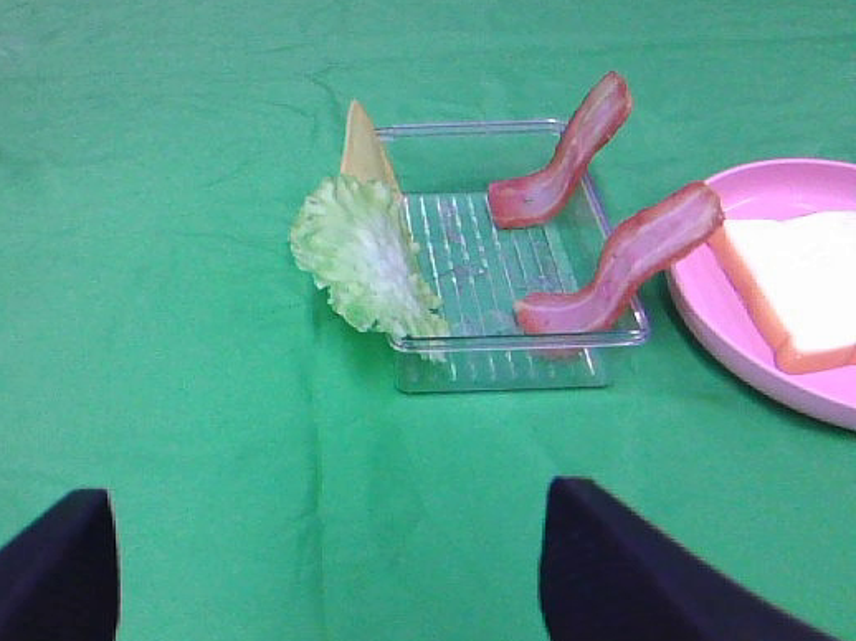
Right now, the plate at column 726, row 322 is 425 millimetres from the gripper tips.
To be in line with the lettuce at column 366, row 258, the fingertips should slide 27 millimetres right.
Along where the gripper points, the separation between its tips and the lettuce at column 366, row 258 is 318 millimetres.
